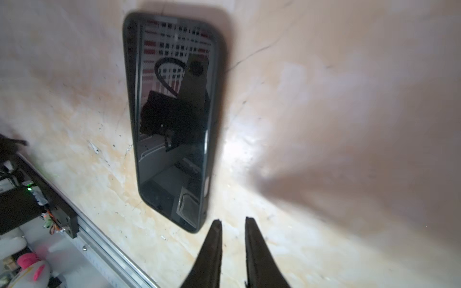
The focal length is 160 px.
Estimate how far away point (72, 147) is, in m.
0.212
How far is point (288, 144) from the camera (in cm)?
9.2
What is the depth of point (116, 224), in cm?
22.9
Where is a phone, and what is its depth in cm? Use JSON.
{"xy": [175, 49], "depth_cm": 9.2}
